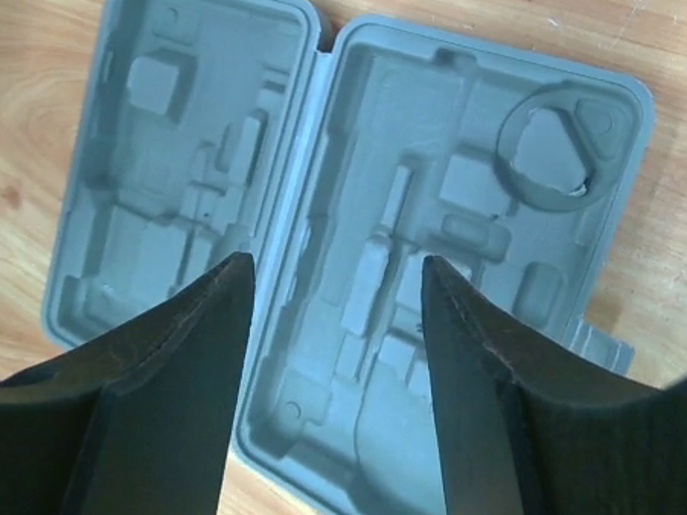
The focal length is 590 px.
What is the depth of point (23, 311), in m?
0.36
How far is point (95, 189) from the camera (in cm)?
30.7
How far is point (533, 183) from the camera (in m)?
0.22
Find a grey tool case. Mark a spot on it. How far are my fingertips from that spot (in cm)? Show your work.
Where the fingertips would meet: pixel (335, 270), depth ≈ 14.9 cm
Grey tool case: pixel (343, 162), depth ≈ 25.5 cm
Ahead = object depth - fingertip depth = 25.5 - 14.9 = 10.6 cm
Right of the fingertips ≈ -0.1 cm
Down from the fingertips ≈ -3.3 cm
Total distance = √(ahead² + right² + down²) = √(10.6² + (-0.1)² + (-3.3)²) = 11.1 cm
